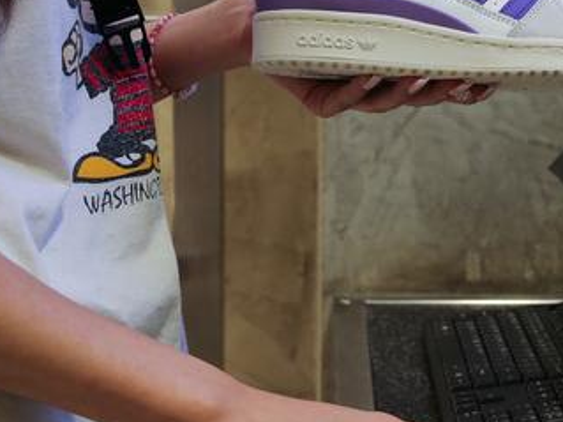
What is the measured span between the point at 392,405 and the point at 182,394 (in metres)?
0.62

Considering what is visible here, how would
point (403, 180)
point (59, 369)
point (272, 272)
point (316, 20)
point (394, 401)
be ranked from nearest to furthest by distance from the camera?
point (59, 369) → point (316, 20) → point (394, 401) → point (403, 180) → point (272, 272)

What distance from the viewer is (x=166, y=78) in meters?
1.01

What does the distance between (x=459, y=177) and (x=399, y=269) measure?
0.14 meters

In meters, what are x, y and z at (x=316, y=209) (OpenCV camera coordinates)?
(0.05, 0.00, 1.81)

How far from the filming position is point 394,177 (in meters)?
1.64

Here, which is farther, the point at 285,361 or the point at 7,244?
the point at 285,361

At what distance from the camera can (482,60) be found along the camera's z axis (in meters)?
0.84

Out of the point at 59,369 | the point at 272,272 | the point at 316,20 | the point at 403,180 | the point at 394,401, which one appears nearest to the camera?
the point at 59,369

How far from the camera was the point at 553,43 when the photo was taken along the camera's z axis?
856 mm

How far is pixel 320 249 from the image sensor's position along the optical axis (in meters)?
1.68

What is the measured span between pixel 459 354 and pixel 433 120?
457mm

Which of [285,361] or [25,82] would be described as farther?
[285,361]

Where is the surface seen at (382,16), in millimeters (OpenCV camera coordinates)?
(67, -129, 852)

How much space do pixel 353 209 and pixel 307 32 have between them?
812 millimetres

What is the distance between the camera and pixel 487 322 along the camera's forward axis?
4.45 feet

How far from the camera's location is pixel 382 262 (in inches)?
64.9

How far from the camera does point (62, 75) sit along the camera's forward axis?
695 mm

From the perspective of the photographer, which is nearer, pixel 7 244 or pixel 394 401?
pixel 7 244

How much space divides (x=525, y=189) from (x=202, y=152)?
657mm

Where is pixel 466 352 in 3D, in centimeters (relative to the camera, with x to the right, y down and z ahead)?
(18, 14, 125)

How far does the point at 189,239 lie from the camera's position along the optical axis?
2.16 metres

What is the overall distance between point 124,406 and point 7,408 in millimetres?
127
